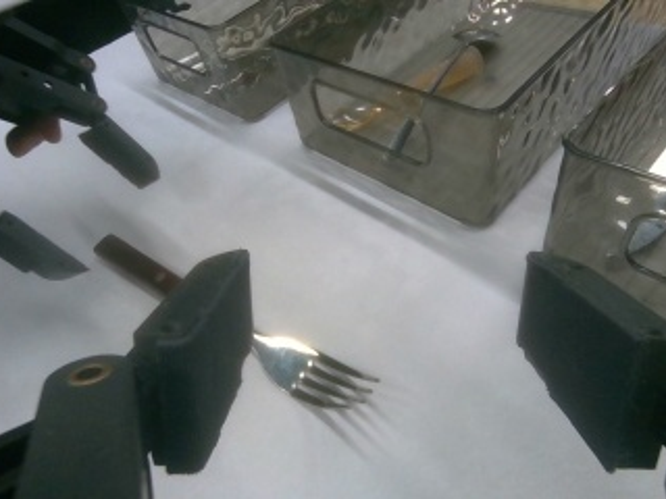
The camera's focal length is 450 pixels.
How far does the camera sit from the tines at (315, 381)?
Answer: 0.206 meters
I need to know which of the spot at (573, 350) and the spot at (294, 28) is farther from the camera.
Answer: the spot at (294, 28)
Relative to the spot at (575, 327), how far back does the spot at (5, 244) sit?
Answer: 0.120 meters
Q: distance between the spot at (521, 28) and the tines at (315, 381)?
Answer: 0.337 meters
